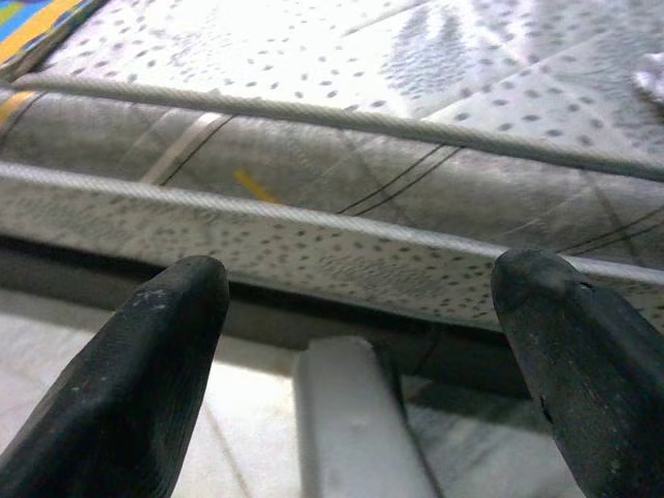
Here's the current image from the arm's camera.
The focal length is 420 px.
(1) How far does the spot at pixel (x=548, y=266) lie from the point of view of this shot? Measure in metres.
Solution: 0.086 metres.
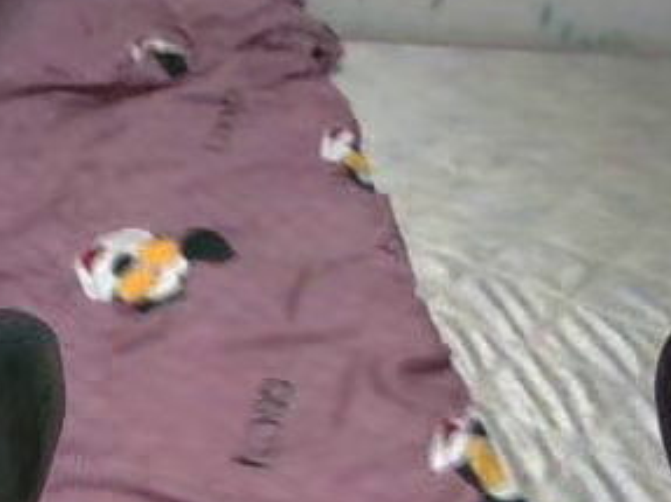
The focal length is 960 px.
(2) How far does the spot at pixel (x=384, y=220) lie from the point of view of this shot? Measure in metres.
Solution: 0.907 metres.
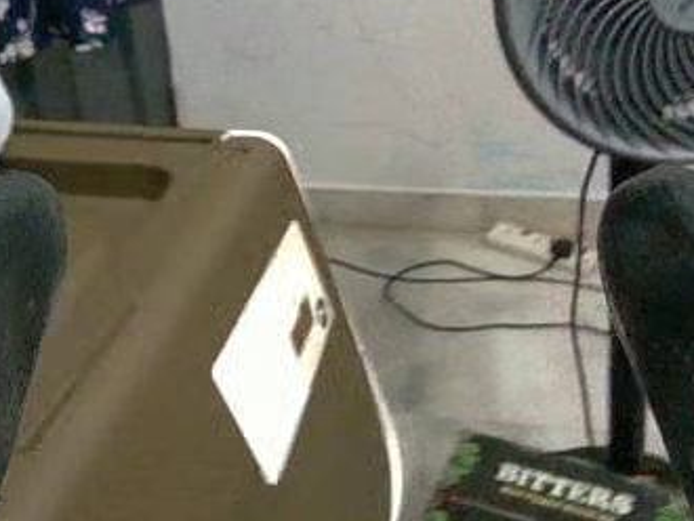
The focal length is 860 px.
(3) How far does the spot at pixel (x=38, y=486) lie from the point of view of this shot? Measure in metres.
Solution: 0.203 metres.
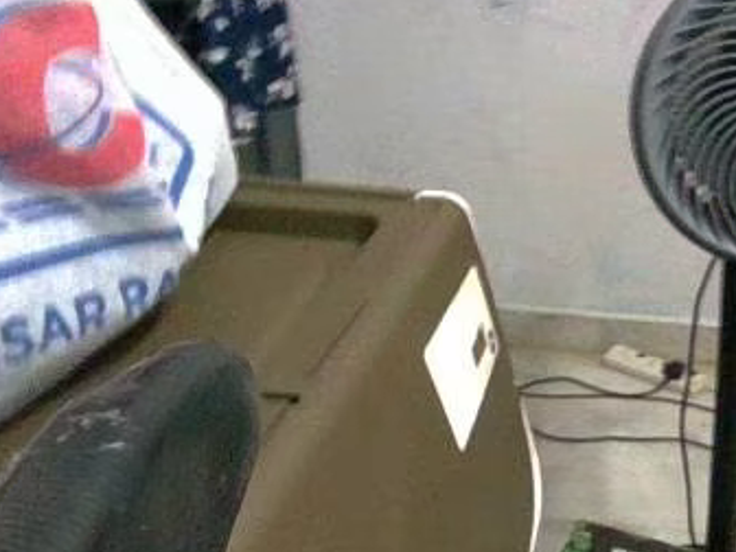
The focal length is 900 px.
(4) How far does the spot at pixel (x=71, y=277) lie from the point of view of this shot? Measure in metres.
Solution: 0.312 metres.
